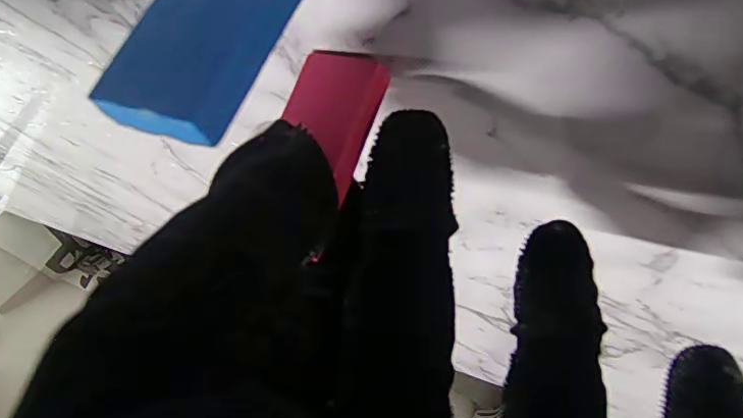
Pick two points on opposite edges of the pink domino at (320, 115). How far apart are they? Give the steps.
Real size ≈ 1.9 cm
Edge pixels: (286, 103), (368, 133)
Size in the image = √((368 − 286)² + (133 − 103)²) = 87 px
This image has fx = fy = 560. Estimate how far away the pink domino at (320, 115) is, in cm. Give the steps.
Distance from the camera = focal length × real size ÷ size in the image = 560 × 1.9 ÷ 87 = 12.2 cm
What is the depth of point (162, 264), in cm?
6.8
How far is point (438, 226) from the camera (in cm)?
10.9
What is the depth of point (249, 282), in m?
0.07
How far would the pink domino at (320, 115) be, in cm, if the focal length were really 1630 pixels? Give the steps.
Distance from the camera = focal length × real size ÷ size in the image = 1630 × 1.9 ÷ 87 = 35.6 cm
